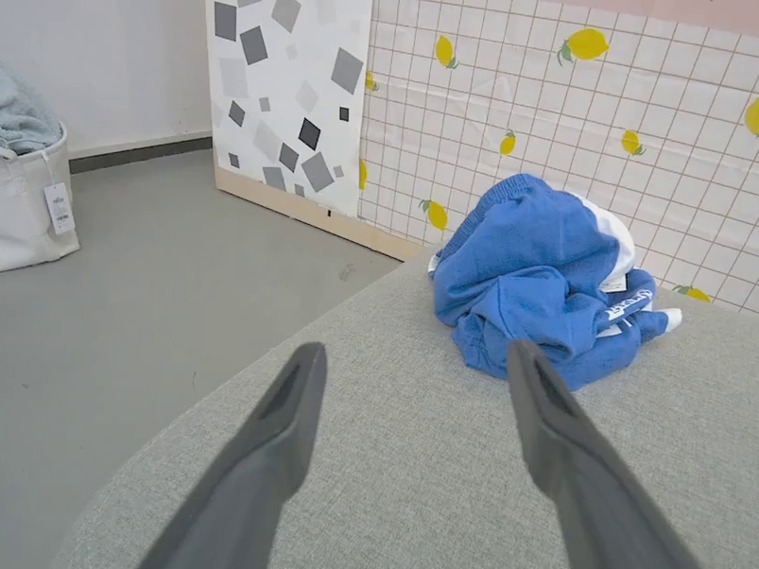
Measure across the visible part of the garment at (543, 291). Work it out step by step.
Actual size ≈ 15.2 cm
Edge pixels: (481, 197), (600, 378)
Size in the image = sqrt((600 - 481)^2 + (378 - 197)^2) = 217 px
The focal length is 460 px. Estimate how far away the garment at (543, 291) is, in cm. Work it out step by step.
Depth = focal length * actual size / size in the image = 460 * 15.2 / 217 = 32.2 cm
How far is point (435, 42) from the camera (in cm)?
94.2
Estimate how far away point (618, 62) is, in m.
0.801
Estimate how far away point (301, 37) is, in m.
1.092
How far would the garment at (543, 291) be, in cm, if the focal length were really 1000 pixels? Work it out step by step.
Depth = focal length * actual size / size in the image = 1000 * 15.2 / 217 = 70.0 cm
